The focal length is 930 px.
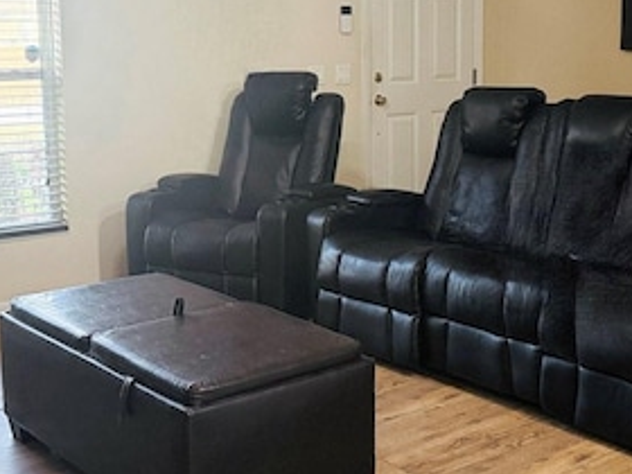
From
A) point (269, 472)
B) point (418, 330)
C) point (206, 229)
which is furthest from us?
point (206, 229)

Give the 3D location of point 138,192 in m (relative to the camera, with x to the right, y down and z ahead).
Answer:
(-0.91, -0.23, 4.83)

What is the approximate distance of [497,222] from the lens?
3958 millimetres

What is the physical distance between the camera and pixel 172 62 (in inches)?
193

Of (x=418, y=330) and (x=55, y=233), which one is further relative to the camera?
(x=55, y=233)

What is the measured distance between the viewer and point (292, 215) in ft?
13.4

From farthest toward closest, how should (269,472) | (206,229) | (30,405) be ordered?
(206,229) → (30,405) → (269,472)

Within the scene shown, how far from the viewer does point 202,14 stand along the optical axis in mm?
4961

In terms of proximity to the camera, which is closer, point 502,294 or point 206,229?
point 502,294

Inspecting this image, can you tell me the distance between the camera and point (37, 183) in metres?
4.63

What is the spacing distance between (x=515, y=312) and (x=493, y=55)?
3.40 m

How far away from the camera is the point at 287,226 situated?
409 cm

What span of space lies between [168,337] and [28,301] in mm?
682

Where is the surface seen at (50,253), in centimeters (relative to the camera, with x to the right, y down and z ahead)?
(-131, 7, 468)

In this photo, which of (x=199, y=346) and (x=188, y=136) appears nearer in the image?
(x=199, y=346)

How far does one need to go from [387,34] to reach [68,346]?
352 centimetres

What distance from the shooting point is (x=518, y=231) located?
389 centimetres

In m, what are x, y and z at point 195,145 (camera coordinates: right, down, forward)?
(-0.66, -0.50, 5.08)

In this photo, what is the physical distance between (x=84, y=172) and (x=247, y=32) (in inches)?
47.4

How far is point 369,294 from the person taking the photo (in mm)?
3784

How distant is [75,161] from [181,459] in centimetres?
263

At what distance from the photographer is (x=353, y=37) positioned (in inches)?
219

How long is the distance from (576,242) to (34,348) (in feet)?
6.76
